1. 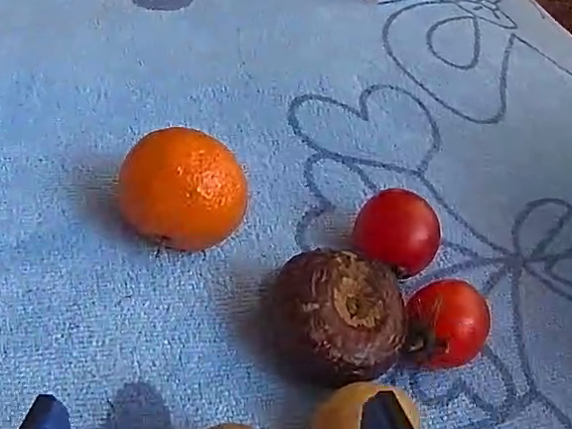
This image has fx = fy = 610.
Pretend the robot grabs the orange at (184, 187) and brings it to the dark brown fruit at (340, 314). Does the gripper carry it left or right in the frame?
Right
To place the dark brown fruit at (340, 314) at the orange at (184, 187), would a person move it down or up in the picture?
Up
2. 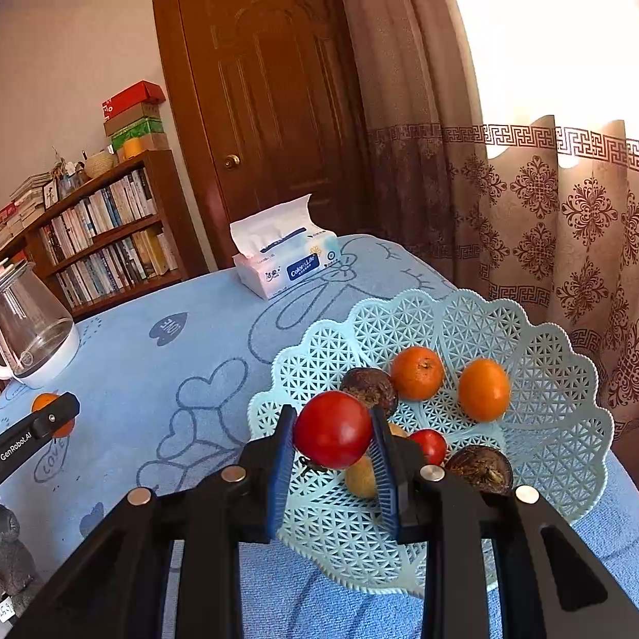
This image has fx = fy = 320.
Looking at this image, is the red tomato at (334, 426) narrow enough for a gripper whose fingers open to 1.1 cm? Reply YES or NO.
NO
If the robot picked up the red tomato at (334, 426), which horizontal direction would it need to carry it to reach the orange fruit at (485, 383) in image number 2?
Right
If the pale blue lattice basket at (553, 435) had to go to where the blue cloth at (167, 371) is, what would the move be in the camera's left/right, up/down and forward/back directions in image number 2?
32.0 cm left / 2.3 cm up / 16.1 cm forward
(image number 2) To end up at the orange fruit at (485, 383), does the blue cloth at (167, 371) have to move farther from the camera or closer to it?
Closer
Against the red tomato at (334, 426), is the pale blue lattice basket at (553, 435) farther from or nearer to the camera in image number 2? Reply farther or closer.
Farther
